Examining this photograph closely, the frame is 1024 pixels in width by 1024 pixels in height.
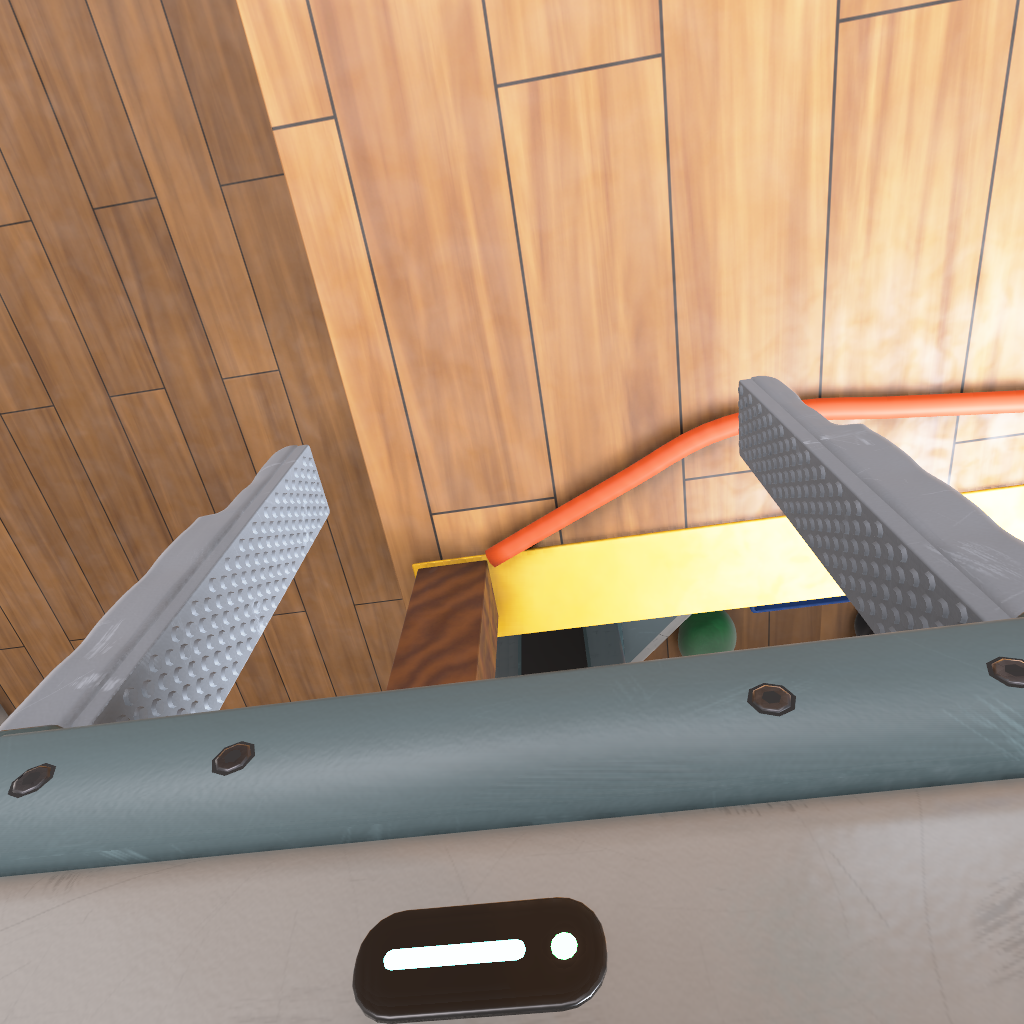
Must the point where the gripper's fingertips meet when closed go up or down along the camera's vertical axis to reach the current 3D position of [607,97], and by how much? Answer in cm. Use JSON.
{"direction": "up", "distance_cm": 28.1}

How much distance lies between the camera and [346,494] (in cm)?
146.3

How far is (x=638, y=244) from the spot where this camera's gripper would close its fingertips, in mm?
392

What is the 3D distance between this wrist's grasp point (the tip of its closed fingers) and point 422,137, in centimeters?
40.1

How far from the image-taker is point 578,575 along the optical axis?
670mm

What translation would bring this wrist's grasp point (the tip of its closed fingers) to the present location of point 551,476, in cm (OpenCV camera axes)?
(3.3, -1.4, 42.0)

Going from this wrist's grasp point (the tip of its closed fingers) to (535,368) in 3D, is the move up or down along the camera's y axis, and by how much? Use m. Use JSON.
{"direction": "up", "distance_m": 0.104}

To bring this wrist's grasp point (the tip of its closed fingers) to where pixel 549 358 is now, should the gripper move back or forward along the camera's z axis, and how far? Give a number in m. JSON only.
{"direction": "forward", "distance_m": 0.371}

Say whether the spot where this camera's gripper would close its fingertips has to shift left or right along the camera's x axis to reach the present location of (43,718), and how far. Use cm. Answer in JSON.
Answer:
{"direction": "left", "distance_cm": 7.6}

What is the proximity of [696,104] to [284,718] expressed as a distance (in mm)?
546

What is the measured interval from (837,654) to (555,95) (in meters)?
0.524

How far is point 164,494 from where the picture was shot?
1.470 m

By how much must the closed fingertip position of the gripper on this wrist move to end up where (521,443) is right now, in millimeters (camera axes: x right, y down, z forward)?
(5, -43, 406)

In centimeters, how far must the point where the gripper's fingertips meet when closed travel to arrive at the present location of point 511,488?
42.7

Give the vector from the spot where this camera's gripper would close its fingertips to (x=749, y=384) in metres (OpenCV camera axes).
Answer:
(0.063, -0.017, -0.016)

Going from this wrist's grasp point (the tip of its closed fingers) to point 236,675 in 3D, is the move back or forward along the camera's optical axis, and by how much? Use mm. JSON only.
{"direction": "back", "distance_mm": 61}

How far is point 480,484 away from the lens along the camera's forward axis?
0.633 metres

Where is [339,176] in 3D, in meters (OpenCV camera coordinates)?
(-0.132, -0.256, 0.517)

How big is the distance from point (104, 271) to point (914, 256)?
1322 mm

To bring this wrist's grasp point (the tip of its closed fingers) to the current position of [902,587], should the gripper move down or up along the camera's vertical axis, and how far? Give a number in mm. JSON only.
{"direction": "down", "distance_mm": 32}
